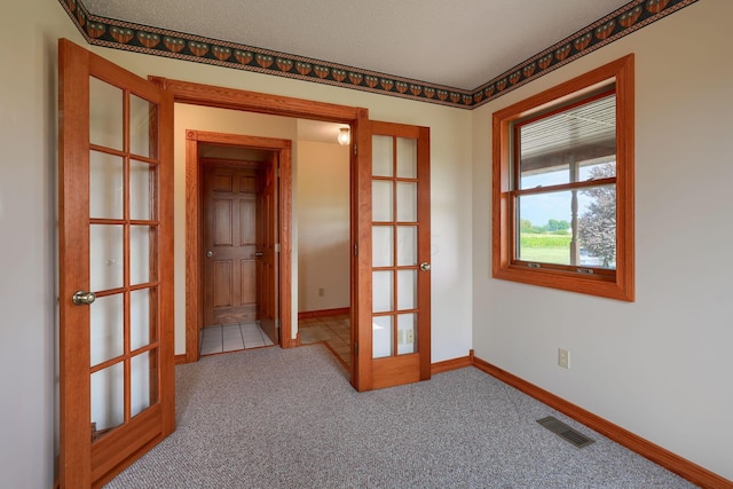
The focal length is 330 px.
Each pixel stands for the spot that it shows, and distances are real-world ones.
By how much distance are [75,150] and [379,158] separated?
1895 mm

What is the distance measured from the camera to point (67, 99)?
144cm

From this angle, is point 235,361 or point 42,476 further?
point 235,361

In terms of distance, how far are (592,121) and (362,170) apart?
5.23 feet

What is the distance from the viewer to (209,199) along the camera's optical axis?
4348 mm

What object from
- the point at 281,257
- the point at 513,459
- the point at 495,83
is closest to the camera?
the point at 513,459

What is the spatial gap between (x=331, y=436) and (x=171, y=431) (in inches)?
38.3

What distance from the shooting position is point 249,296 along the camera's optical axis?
15.2 feet

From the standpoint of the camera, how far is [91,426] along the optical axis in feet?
5.11

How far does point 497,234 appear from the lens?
2826 mm

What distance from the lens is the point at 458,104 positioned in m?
3.04

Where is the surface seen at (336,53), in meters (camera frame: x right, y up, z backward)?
(-0.22, 1.37, -2.39)

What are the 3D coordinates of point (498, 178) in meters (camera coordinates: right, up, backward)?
(1.11, 0.56, -2.80)

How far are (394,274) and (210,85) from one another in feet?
6.22

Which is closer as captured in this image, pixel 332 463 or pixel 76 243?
pixel 76 243

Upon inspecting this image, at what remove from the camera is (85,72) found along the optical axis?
151 centimetres

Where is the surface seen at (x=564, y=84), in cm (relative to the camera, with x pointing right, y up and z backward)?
(134, 108, -226)

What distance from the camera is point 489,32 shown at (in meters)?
2.14

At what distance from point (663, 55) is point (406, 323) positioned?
7.61ft

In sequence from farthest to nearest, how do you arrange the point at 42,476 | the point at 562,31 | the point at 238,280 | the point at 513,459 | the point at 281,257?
the point at 238,280 → the point at 281,257 → the point at 562,31 → the point at 513,459 → the point at 42,476

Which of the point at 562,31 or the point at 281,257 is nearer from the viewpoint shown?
the point at 562,31

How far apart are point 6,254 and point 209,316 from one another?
132 inches

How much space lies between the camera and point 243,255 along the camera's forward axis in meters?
4.58
